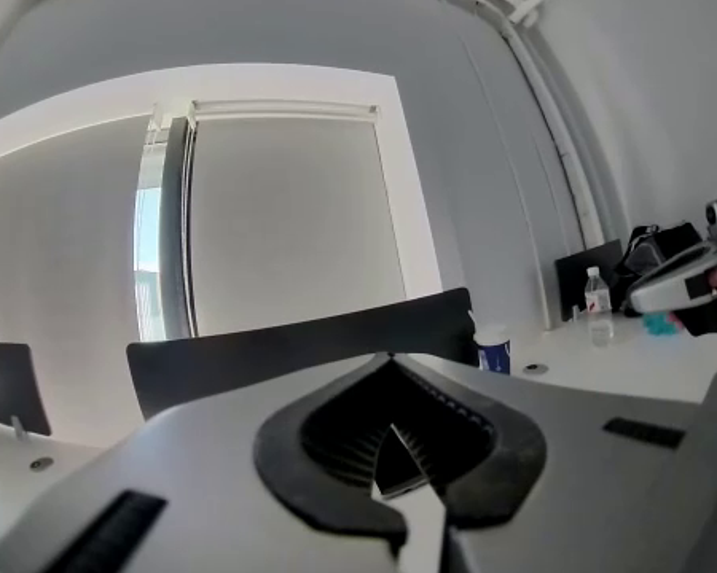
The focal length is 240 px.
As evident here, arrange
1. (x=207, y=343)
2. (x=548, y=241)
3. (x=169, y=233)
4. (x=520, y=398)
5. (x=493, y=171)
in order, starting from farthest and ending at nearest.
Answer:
(x=548, y=241) > (x=493, y=171) > (x=169, y=233) > (x=207, y=343) > (x=520, y=398)

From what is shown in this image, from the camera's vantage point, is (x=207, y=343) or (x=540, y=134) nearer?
(x=207, y=343)

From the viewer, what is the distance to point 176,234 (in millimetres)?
683

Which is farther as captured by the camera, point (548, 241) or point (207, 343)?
point (548, 241)

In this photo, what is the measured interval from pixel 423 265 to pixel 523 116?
1113 millimetres

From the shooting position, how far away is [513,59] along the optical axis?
38.78 inches

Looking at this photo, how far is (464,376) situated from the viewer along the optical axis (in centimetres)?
8.8

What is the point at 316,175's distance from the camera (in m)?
0.793

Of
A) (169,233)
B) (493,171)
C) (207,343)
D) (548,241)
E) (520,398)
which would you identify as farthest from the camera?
(548,241)

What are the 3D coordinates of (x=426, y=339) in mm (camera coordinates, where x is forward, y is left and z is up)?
(559, -158, -130)

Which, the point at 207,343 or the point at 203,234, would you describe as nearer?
the point at 207,343

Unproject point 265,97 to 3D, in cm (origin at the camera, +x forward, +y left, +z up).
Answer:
(70.4, 37.1, 67.6)

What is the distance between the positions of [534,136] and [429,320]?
124.7 cm

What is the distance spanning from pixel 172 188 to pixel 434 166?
0.886 m

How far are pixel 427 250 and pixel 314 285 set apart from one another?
376mm

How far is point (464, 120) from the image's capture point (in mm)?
776

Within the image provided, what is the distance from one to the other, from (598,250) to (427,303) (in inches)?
36.48

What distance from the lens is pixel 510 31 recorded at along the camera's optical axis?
3.028ft

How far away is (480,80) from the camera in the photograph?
838mm

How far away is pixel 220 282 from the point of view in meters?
0.709

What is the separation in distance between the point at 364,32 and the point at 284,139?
0.587m

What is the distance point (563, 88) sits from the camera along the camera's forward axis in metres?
1.004

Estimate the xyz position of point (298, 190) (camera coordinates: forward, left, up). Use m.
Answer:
(0.776, 0.212, 0.324)
